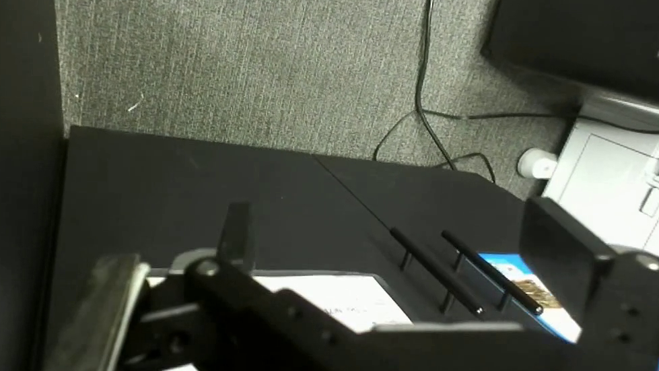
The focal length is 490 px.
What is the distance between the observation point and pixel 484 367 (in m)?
0.09

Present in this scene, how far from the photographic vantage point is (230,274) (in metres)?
0.11

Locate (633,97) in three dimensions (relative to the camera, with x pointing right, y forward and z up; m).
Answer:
(0.494, 0.828, 0.144)

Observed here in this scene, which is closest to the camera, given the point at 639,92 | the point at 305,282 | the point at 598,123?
the point at 305,282

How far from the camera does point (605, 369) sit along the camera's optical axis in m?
0.08

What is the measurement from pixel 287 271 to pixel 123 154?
301 millimetres

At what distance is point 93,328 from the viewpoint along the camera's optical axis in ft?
0.30

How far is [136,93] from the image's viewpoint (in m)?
0.87

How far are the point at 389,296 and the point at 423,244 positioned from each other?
162 mm

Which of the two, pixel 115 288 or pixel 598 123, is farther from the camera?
pixel 598 123

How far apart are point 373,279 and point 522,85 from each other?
84.8 cm

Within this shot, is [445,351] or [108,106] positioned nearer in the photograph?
[445,351]

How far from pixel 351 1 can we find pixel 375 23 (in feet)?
0.24

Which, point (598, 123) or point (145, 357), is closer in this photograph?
point (145, 357)

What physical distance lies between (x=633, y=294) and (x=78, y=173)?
1.944 ft

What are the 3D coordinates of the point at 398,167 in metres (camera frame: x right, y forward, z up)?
(0.140, 1.015, 0.038)

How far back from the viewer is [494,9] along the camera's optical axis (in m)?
1.10

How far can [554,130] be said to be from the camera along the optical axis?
133.0 centimetres

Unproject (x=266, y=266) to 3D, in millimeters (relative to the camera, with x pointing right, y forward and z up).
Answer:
(-68, 525, -86)

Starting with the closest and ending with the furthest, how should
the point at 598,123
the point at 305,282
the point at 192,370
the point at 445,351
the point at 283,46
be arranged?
the point at 445,351 → the point at 192,370 → the point at 305,282 → the point at 283,46 → the point at 598,123

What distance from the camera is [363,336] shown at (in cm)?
8.8

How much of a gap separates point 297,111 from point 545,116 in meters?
0.68

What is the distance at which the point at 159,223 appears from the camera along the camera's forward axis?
52.4 cm
